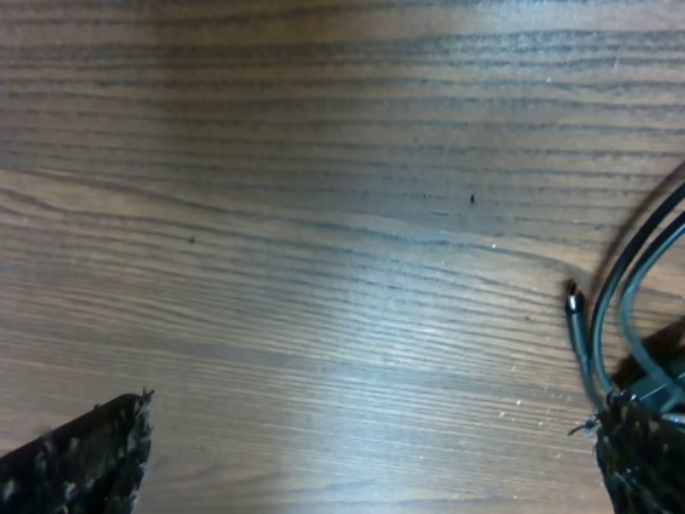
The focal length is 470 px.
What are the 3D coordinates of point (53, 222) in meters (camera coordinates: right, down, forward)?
(-0.107, -0.013, 0.180)

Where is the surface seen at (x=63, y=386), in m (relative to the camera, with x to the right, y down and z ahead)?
(-0.134, 0.063, 0.233)

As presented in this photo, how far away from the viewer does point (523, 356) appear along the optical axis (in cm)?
19.3

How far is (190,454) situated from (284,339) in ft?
0.351

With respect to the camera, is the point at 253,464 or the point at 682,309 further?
the point at 253,464

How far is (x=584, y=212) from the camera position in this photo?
0.154 metres

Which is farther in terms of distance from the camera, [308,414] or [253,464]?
[253,464]

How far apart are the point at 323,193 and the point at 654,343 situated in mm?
149

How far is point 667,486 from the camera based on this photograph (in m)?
0.069

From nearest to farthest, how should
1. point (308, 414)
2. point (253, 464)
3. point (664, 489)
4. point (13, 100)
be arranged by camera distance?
point (664, 489), point (13, 100), point (308, 414), point (253, 464)

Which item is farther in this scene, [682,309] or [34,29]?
[682,309]

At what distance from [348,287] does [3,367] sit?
174mm

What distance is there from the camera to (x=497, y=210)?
15.7 cm

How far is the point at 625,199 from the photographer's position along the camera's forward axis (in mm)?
149

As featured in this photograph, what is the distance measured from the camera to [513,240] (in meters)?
0.163

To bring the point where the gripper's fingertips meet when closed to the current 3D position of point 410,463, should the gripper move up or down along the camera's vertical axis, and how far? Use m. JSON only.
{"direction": "down", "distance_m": 0.075}

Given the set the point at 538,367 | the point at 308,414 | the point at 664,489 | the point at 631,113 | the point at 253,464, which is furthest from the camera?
the point at 253,464

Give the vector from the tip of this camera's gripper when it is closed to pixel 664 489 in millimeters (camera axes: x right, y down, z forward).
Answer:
(45, 4, -25)

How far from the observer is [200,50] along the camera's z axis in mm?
140

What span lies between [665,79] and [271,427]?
218 mm

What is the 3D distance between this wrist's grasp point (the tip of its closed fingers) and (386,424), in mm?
141

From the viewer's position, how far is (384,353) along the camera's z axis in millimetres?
200

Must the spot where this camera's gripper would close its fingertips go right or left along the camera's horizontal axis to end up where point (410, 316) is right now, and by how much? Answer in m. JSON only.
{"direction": "right", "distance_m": 0.021}

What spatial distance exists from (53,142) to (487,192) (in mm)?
147

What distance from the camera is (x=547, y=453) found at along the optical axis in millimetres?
227

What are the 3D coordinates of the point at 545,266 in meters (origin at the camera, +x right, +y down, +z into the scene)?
(0.076, 0.003, 0.167)

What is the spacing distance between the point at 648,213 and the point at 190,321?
0.182 metres
